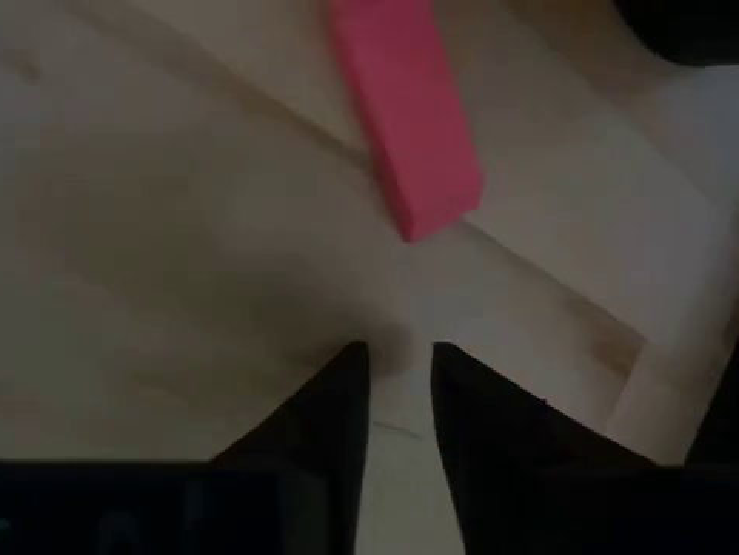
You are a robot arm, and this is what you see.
Input: Find the depth of pixel (34, 421). I need it in m. Number only.
Output: 0.084
Input: What's the depth to pixel (28, 378) in m? Number only.
Output: 0.083
Input: Which is nearer in depth, pixel (316, 79) or pixel (602, 361)?
Output: pixel (316, 79)
Input: How far away does pixel (716, 307) sit from the point where this was shot in m? Number only.
Output: 0.159
Input: Between pixel (638, 50) and pixel (56, 228), which is at greater depth?
Output: pixel (638, 50)
Input: Let me check the distance from pixel (28, 378) to pixel (716, 307). I need it in m. Number only.
Output: 0.185
Input: what is distance between pixel (316, 79) and pixel (602, 361)
I need it in m. Number only.
Output: 0.107
